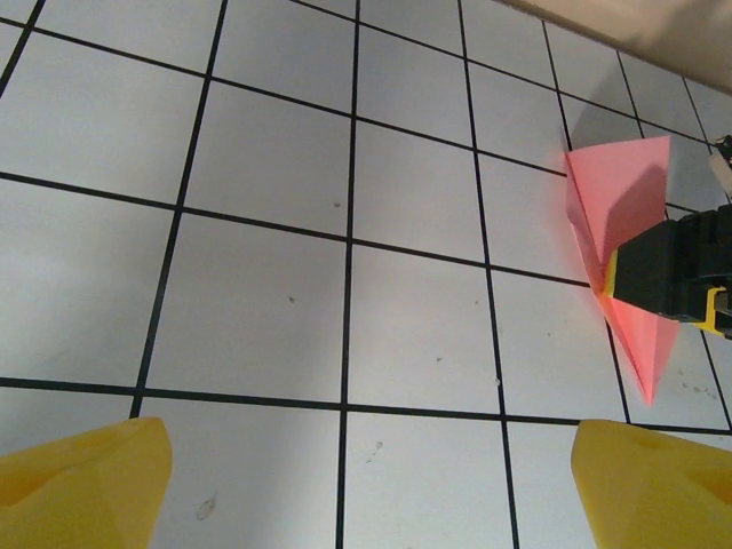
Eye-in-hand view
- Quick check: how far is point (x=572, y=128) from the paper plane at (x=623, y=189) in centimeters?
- Roughly 8.6cm.
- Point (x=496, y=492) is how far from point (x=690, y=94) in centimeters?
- Roughly 51.6cm.
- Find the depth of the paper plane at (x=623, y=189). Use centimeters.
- Roughly 35.2cm.
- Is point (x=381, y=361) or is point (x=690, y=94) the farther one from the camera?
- Point (x=690, y=94).
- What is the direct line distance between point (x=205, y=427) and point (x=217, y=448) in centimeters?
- Roughly 1.2cm.
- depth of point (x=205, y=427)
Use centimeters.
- Roughly 21.2cm.
